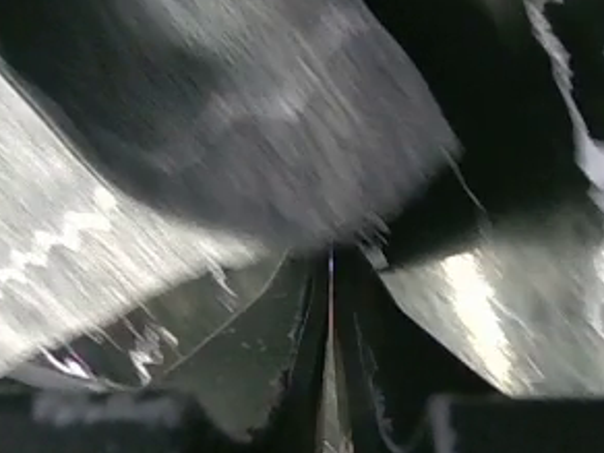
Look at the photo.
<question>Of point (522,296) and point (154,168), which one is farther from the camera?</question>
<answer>point (154,168)</answer>
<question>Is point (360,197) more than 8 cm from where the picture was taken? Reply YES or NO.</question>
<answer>YES</answer>
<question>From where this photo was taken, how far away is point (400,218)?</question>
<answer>13.4 cm</answer>
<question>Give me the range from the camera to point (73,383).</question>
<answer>29.2 cm</answer>
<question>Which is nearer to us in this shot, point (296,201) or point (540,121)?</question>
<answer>point (540,121)</answer>
